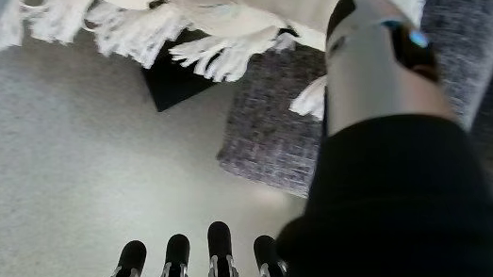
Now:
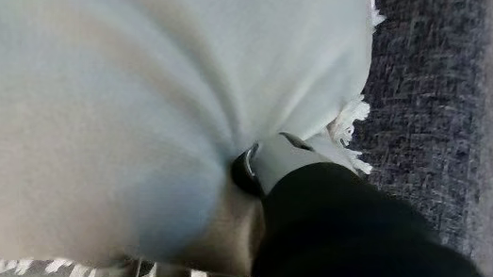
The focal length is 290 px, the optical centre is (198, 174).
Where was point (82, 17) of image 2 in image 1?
out of view
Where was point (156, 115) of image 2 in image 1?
out of view
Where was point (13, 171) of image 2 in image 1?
out of view
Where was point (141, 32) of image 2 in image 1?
out of view
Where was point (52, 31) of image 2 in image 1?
out of view
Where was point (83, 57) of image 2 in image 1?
out of view
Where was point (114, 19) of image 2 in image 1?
out of view
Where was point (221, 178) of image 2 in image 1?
out of view
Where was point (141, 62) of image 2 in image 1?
out of view
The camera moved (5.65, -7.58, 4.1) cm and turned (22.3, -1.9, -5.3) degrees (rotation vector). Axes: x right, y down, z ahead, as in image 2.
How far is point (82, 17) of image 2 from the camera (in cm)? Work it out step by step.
Match in image 1: out of view, so can't triangulate
Depth by eye ≈ 7.2 cm
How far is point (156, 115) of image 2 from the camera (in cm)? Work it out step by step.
Match in image 1: out of view, so can't triangulate
Depth by eye ≈ 8.1 cm
